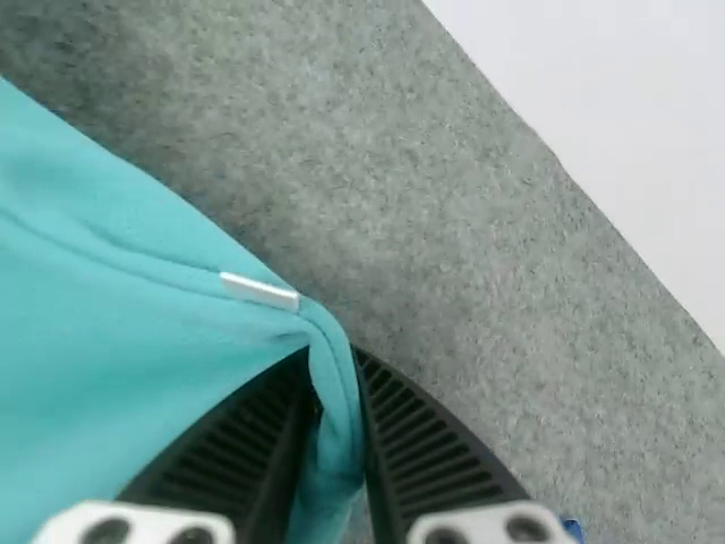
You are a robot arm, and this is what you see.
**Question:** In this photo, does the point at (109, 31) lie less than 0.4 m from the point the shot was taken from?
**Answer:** yes

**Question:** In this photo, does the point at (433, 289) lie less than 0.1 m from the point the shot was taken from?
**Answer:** no

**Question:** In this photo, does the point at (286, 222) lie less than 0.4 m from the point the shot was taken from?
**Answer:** yes

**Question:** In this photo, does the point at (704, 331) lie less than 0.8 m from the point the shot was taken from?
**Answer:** yes

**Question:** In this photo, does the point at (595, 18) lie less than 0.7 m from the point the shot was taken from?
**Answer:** yes

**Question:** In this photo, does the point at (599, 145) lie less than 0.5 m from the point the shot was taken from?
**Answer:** yes

